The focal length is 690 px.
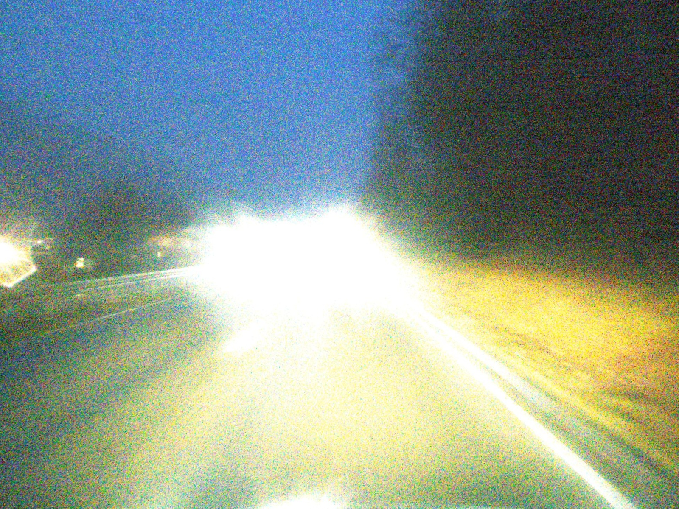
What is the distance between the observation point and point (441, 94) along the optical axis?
25.0 metres

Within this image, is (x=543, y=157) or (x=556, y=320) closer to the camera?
(x=556, y=320)

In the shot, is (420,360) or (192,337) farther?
(192,337)

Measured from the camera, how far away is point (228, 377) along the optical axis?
325 inches

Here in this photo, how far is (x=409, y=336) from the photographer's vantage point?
1267cm

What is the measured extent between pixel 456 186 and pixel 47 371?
31369 millimetres

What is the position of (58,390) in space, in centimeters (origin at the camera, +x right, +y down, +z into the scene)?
(-303, 140, 752)

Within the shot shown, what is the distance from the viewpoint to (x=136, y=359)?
946 cm

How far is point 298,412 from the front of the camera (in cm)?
666

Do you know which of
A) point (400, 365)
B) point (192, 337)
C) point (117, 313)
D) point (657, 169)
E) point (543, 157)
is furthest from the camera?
point (543, 157)

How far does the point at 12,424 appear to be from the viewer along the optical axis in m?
6.09

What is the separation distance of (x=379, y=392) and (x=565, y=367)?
2.74 meters

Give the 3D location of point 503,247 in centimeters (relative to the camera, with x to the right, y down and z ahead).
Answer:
(629, -24, 2608)

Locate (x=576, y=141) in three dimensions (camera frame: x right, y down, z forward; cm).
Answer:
(687, -314, 1961)

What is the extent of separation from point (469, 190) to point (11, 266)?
171 ft

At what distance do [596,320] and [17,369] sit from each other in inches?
333

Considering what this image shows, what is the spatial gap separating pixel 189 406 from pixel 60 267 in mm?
44763

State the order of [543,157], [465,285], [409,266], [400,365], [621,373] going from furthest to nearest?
[409,266] → [465,285] → [543,157] → [400,365] → [621,373]

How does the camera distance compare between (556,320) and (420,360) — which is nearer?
(420,360)

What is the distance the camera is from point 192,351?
10.3 metres

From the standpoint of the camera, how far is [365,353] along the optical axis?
10501 mm

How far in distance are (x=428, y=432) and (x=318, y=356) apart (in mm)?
4208

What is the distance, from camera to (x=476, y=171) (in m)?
34.0
